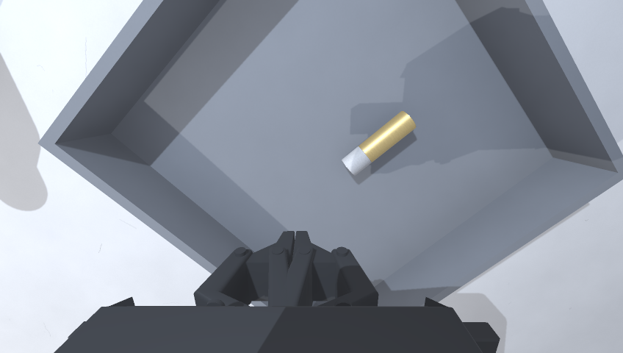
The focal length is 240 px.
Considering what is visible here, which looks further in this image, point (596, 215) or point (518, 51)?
point (596, 215)

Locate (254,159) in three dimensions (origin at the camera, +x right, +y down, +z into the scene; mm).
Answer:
(-40, -12, 167)

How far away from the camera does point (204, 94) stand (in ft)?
0.503

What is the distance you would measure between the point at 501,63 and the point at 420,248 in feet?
0.455

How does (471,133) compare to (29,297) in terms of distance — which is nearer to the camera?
(471,133)

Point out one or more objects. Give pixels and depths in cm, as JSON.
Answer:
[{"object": "tray", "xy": [308, 90], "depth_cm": 15.4}, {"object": "battery", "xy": [379, 143], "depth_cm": 15.2}]

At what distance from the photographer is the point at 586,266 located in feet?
0.678

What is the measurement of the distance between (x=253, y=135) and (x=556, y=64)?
16.9 centimetres

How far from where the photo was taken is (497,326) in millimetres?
226

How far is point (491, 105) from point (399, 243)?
0.385 feet

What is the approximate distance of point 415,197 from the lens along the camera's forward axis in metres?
0.179

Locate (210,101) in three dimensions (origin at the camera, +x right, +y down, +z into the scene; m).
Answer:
(-0.065, -0.048, 0.155)

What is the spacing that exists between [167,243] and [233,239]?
0.183 ft

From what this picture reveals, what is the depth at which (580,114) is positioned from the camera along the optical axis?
128mm

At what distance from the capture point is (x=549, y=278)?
0.210m

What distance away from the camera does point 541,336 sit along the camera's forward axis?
231mm

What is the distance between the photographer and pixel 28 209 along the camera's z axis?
0.584ft

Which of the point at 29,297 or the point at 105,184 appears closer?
the point at 105,184
